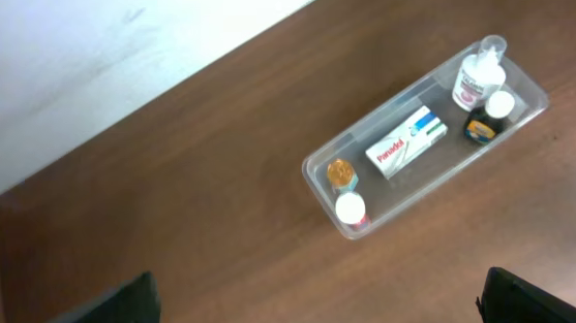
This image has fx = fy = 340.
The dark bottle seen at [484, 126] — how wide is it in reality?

Around 4.6 cm.

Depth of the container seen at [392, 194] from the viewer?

Around 53.2 cm.

